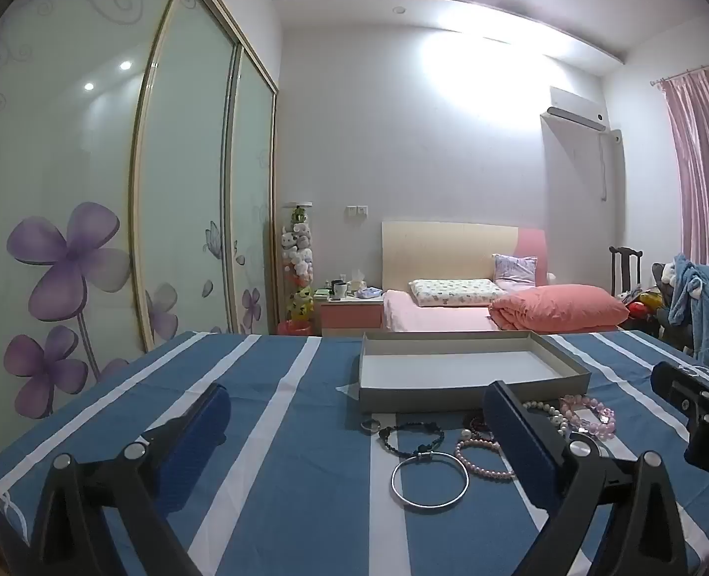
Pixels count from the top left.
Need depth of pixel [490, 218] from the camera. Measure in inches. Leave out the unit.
93
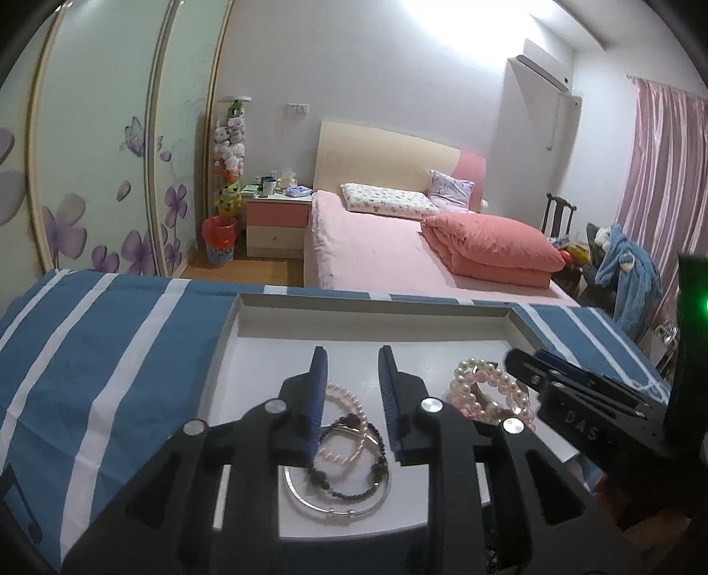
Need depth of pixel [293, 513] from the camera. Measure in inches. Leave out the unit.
5
